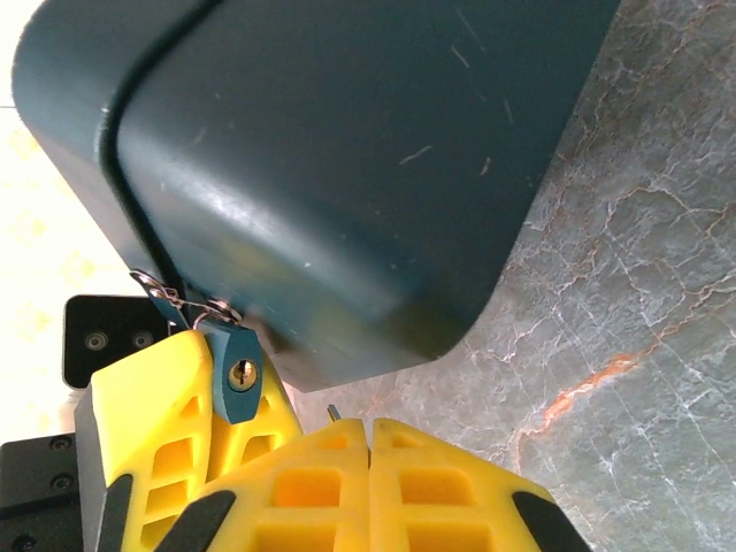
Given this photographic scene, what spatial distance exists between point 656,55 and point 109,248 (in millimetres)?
756

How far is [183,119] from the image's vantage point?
6.3 centimetres

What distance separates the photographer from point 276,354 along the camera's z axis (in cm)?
14.3

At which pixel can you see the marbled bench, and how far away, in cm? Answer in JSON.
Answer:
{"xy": [644, 345], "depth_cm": 13.7}

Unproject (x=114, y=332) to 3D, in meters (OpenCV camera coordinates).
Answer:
(-0.111, 0.026, 0.193)

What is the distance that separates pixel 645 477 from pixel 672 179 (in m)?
0.092

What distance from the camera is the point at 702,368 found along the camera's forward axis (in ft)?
0.401

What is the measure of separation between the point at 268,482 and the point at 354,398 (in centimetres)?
34.1

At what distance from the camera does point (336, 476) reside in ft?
0.232

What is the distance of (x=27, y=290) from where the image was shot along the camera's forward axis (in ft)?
2.119

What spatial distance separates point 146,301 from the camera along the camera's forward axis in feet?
0.671

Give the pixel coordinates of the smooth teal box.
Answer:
(345,173)

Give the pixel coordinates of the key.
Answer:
(334, 411)

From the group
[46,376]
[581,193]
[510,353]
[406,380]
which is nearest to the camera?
[581,193]

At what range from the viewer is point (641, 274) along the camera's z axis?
0.136 meters

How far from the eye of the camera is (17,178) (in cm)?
68.0

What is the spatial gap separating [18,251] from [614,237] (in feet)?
2.584

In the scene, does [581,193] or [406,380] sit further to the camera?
[406,380]

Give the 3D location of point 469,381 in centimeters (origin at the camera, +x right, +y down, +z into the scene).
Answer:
(4.9, 5.5, 22.8)

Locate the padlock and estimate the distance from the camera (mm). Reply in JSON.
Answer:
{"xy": [239, 374], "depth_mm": 120}

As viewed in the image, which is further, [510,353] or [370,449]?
[510,353]
